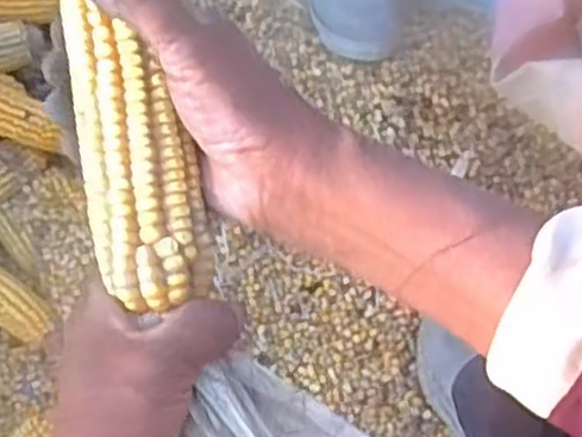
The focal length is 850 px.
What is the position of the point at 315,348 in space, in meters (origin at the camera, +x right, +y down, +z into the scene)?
(0.024, 0.123, 0.800)

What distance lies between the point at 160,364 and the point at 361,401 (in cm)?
49.0

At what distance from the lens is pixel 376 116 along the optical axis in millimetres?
793

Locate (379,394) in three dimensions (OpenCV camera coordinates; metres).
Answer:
(0.082, 0.163, 0.778)

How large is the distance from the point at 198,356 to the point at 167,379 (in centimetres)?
1.6

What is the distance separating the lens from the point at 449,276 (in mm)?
318

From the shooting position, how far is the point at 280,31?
2.913ft

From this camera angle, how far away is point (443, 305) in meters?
0.326

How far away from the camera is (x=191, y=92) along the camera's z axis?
0.326 m

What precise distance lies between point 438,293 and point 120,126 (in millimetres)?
140

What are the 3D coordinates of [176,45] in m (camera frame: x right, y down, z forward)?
(-0.042, -0.064, 0.324)

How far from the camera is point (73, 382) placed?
1.060 ft

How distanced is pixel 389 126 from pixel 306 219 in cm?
46.9

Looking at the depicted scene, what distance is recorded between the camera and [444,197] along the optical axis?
31.9 centimetres

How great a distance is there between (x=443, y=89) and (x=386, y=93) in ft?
0.221

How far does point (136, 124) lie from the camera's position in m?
0.340

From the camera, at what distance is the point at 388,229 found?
1.058 ft
